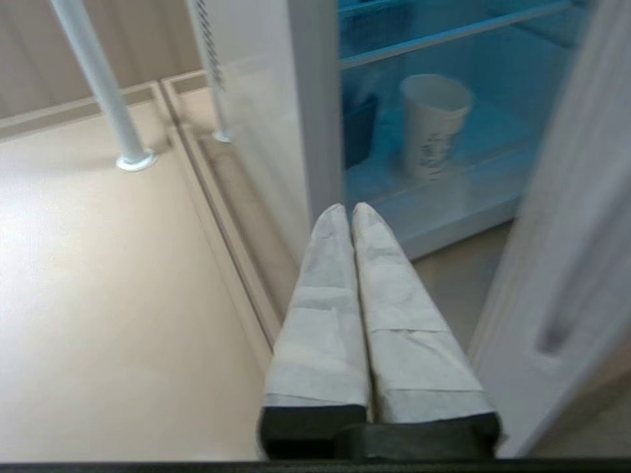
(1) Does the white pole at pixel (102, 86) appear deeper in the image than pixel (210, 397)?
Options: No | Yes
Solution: Yes
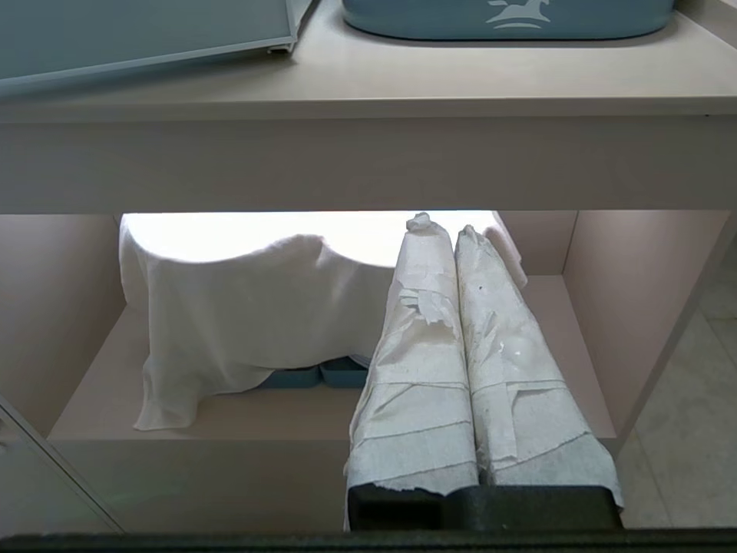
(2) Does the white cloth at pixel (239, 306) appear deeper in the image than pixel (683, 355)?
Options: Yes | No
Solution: No
